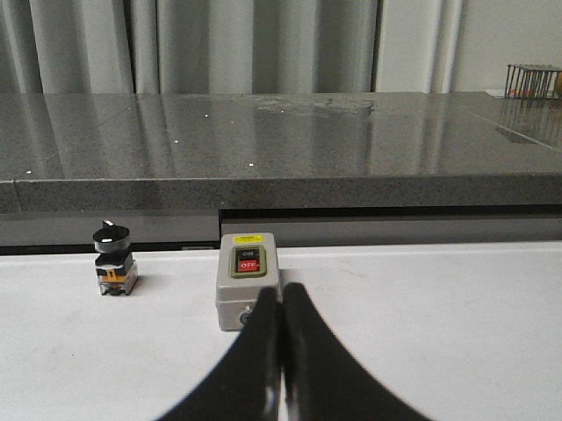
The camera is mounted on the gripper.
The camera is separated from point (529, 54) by 111.6 centimeters.
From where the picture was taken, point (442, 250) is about 54.3 centimeters away.
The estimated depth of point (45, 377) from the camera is 34.5 centimeters.
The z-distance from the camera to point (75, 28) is 103.8 centimeters.
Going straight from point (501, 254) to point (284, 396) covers 52.1 centimeters.
